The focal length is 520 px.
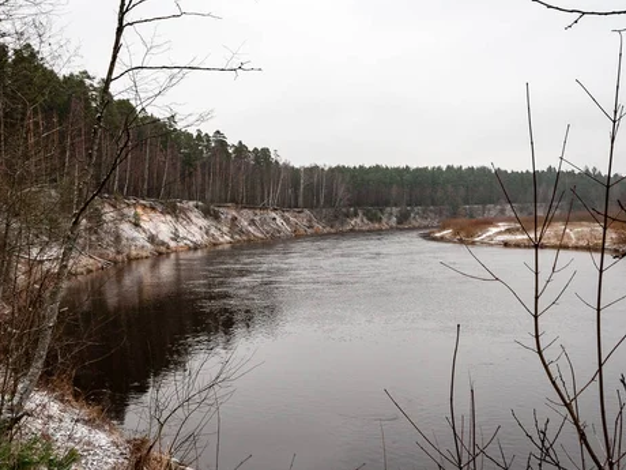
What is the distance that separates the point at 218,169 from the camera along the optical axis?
214ft

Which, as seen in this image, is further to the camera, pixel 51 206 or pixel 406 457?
pixel 406 457

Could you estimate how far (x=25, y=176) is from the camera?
18.7 ft

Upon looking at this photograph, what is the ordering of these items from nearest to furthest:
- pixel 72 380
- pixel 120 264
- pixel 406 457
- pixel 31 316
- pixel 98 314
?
pixel 31 316 → pixel 406 457 → pixel 72 380 → pixel 98 314 → pixel 120 264

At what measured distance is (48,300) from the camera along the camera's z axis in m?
5.21

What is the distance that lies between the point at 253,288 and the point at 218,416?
46.5 feet

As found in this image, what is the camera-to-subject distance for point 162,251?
41.5 meters

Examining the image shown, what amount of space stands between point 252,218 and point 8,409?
58.3m

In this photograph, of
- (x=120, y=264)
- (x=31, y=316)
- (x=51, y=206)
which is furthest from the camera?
(x=120, y=264)

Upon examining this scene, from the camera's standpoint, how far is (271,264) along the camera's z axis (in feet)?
107

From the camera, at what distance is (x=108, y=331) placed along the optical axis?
15.8 metres

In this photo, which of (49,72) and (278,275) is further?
(278,275)

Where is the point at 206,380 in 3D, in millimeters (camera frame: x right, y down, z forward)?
(-2430, 3303, 11641)

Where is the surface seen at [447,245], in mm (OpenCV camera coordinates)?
(11745, 966, 46613)

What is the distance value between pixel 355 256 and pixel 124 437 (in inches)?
1166

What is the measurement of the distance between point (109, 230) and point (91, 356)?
23.9 metres

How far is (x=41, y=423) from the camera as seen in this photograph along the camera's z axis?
771 cm

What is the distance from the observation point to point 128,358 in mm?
13279

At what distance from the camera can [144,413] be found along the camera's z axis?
32.7ft

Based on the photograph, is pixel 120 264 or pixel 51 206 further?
pixel 120 264

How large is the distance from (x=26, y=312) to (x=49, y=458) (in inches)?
58.3

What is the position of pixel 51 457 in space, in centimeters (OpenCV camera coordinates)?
(-274, 232, 527)

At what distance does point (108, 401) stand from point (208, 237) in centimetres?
4165
